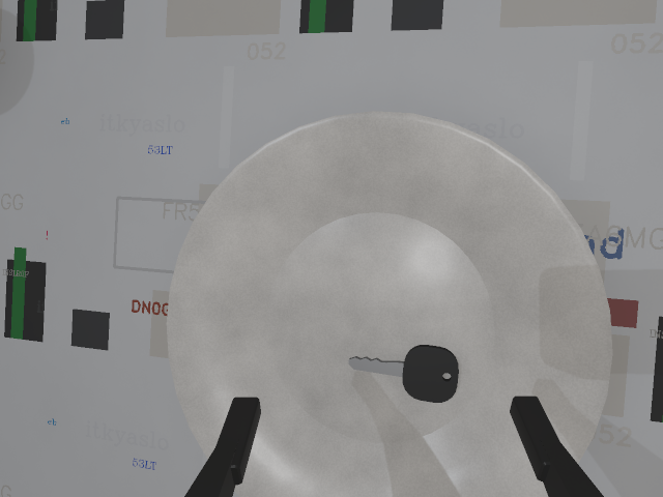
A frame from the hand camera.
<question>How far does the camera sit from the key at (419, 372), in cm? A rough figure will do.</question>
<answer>18 cm</answer>
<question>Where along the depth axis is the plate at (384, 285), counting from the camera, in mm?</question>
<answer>190 mm</answer>
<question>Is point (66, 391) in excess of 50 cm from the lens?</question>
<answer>no</answer>
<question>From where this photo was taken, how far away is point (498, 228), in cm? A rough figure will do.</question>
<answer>17 cm</answer>
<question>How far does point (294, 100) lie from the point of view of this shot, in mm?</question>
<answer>206 mm</answer>
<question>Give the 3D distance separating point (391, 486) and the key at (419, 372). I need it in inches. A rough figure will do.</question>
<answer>2 in</answer>
